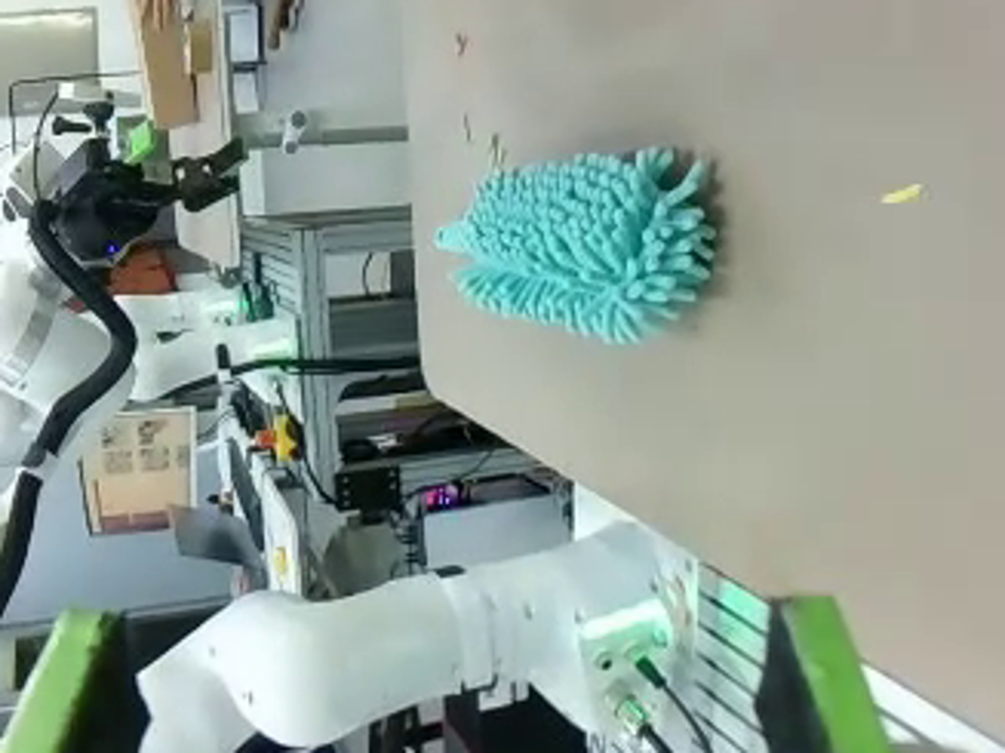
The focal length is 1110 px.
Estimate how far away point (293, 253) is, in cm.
265.4
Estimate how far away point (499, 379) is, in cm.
93.0
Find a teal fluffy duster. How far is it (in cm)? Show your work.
Location: (594, 247)
Edges: (569, 162), (584, 334)
Size in pixels = sqrt((584 - 569)^2 + (334 - 162)^2) = 173 px
Actual size: about 10.7 cm
Distance = focal length * actual size / size in pixels = 1110 * 10.7 / 173 = 68.7 cm
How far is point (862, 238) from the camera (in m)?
0.48
